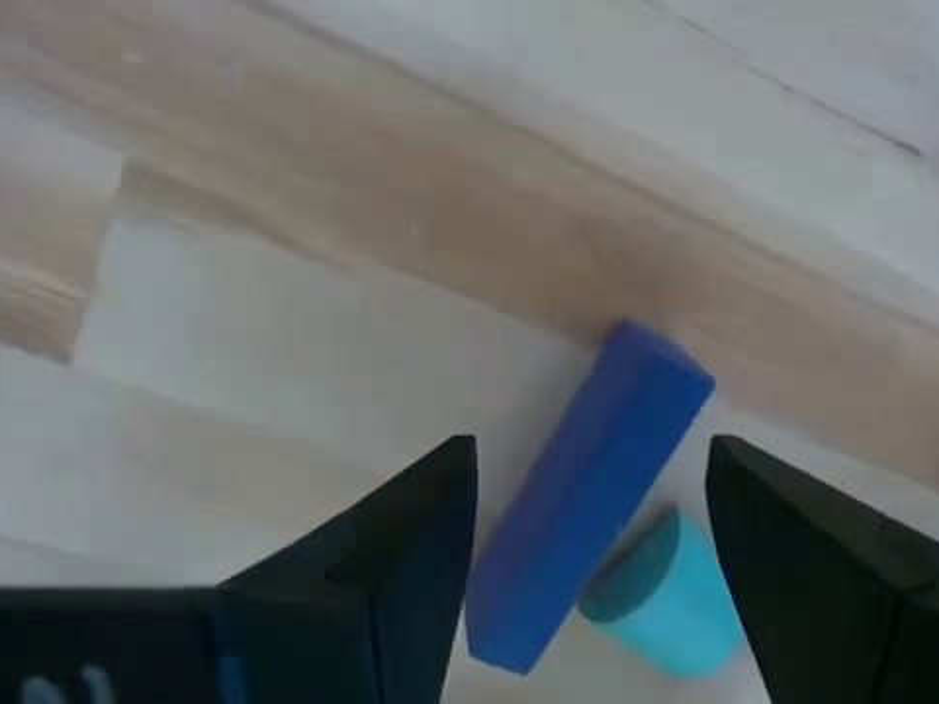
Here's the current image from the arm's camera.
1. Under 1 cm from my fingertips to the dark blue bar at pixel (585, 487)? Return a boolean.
false
